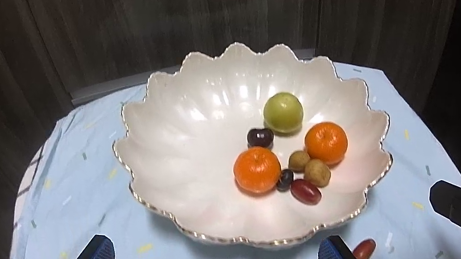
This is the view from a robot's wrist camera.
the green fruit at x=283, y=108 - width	5 cm.
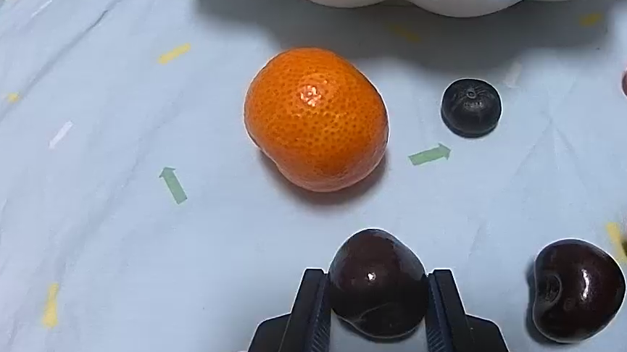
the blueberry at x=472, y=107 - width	2 cm.
